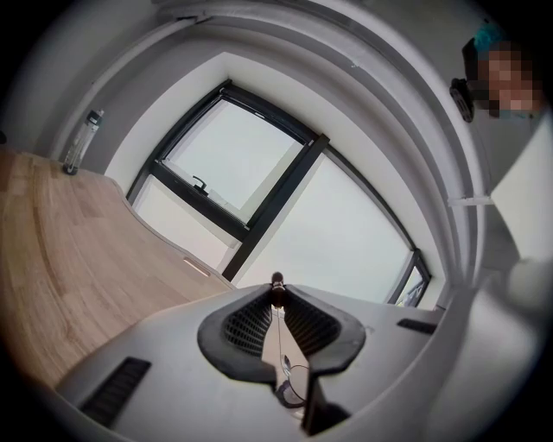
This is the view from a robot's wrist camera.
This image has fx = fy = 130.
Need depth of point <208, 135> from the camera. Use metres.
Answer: 0.786 metres.
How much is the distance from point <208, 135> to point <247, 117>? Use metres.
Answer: 0.318 metres.
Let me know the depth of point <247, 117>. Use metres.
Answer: 0.818 metres.
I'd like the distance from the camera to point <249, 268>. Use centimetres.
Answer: 85.6 centimetres.
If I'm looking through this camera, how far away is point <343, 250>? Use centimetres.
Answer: 96.7 centimetres.
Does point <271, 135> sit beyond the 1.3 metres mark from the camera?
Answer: Nope.
